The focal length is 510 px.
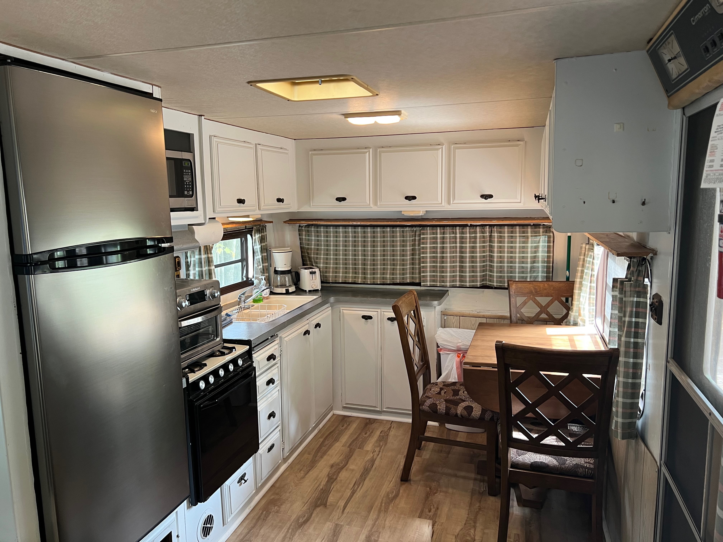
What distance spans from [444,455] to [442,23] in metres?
2.86

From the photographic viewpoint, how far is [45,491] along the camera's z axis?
5.16 ft

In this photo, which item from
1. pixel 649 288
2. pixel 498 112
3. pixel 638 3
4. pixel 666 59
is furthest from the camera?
pixel 498 112

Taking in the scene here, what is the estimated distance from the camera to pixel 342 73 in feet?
6.39

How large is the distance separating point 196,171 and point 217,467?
153 cm

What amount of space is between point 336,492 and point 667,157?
2498 mm

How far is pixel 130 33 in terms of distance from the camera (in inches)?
56.9

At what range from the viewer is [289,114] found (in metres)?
2.82

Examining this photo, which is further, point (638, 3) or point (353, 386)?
point (353, 386)

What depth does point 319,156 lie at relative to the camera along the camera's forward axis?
403 centimetres

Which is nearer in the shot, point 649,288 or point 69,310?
point 69,310

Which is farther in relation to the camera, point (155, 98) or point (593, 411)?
point (593, 411)

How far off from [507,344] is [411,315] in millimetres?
1170

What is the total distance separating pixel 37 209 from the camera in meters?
1.50

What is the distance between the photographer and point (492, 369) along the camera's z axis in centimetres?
258

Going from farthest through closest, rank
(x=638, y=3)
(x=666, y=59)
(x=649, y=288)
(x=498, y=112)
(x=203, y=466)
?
(x=498, y=112), (x=203, y=466), (x=649, y=288), (x=666, y=59), (x=638, y=3)

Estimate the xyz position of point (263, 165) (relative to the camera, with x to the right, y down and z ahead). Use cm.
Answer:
(-68, -73, 355)

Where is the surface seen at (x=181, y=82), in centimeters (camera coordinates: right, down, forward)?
(-72, -75, 205)

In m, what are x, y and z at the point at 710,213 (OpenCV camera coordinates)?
(0.92, -0.15, 1.35)

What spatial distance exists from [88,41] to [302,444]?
2.90 m

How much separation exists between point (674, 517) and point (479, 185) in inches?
101

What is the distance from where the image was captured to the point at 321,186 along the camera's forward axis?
4074mm

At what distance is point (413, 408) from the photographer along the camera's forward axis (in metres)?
3.15
